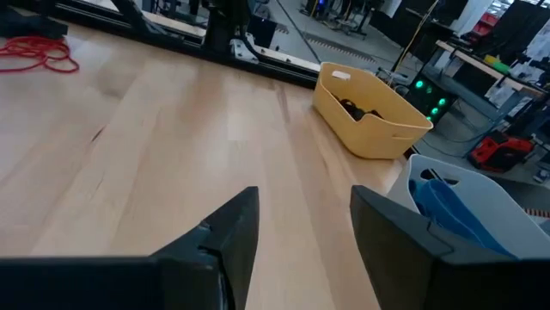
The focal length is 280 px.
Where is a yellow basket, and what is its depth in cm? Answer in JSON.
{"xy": [376, 138], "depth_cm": 42.6}
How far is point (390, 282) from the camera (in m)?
0.075
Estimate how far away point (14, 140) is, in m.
0.260
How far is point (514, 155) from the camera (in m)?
2.766
